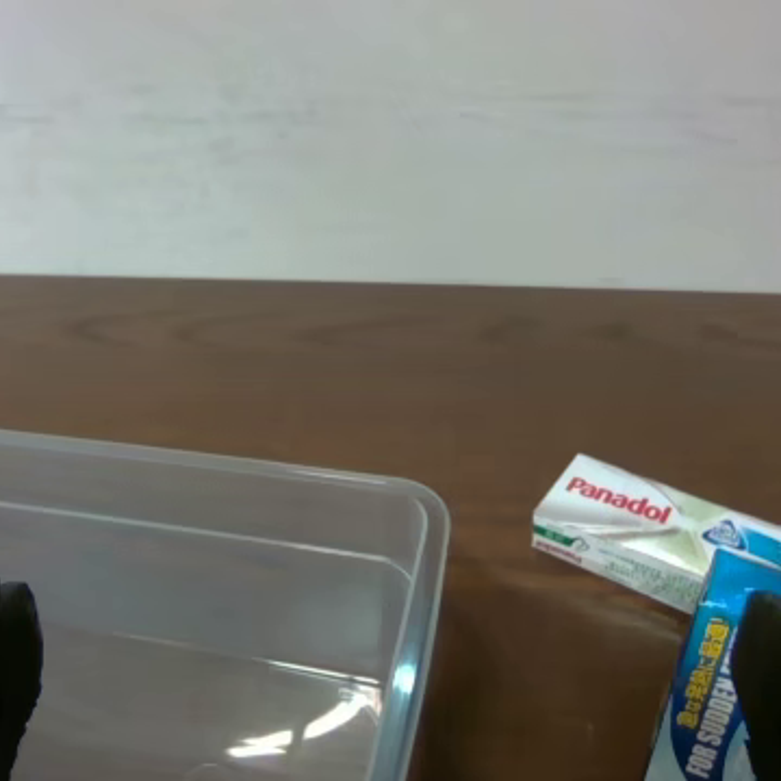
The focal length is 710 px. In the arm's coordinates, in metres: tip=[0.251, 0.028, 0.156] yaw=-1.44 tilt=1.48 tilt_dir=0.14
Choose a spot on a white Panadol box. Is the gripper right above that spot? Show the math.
White Panadol box: pixel (630, 528)
Where the gripper would land: below the image
Gap right in the image ~ 0.098 m
Gap up in the image ~ 0.179 m
Image right, in the arm's axes = (cos(yaw), sin(yaw)) = (cos(-1.44), sin(-1.44)) = (0.130, -0.991)
Image up, in the arm's axes = (-sin(yaw), cos(yaw)) = (0.991, 0.130)
Move = gap right * image right + gap up * image up = 0.098 * (0.130, -0.991) + 0.179 * (0.991, 0.130) = (0.190, -0.074) m
Goal = tip + move = (0.251, 0.028) + (0.190, -0.074) = (0.441, -0.046) m
Distance to move = sqrt(0.190**2 + (-0.074)**2) = 0.204 m
Lined up (within 0.02 m)? 0.204 >= 0.02, so no
